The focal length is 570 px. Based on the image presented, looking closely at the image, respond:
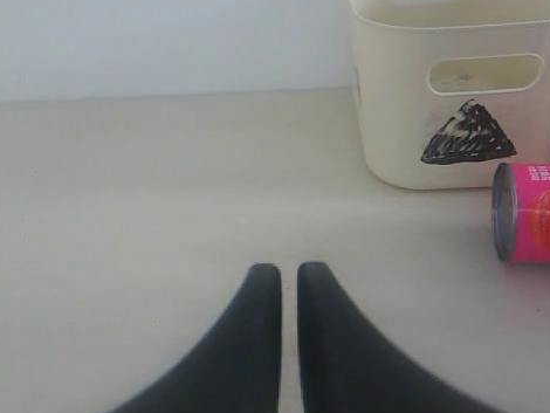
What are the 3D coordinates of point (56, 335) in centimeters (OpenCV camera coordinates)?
(-14.0, 8.2, 38.3)

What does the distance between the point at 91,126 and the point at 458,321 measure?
0.453 metres

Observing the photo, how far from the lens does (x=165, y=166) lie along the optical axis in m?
0.557

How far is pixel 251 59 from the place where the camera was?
673 millimetres

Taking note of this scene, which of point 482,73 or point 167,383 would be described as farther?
point 482,73

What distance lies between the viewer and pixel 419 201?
47.4 centimetres

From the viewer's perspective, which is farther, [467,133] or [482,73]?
[482,73]

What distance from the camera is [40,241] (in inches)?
18.52

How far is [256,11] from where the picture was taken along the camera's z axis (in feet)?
2.096

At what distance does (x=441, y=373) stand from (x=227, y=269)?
0.538ft

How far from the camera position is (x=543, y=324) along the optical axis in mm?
357

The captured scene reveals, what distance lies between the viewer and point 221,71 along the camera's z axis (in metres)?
0.686

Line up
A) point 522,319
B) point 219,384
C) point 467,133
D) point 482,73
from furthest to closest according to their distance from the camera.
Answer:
point 482,73 > point 467,133 > point 522,319 > point 219,384

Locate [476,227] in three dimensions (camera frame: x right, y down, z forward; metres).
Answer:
(0.154, 0.016, 0.440)

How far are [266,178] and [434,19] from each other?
279 millimetres

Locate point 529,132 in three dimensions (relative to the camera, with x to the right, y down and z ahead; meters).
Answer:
(0.198, -0.058, 0.444)

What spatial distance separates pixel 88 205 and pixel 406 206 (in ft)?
0.898

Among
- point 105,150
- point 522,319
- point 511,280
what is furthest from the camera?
point 105,150

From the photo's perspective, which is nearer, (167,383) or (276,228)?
(167,383)

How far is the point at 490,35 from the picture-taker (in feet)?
1.268

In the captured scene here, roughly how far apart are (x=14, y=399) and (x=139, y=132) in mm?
338

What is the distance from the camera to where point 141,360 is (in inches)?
14.12

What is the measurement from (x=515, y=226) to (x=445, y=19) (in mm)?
341
